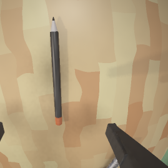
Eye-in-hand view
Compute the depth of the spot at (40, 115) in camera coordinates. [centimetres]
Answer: 17.3
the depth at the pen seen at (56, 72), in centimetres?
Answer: 14.6
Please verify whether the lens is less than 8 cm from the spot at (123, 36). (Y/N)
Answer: N
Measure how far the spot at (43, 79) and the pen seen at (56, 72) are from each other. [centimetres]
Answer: 2.3
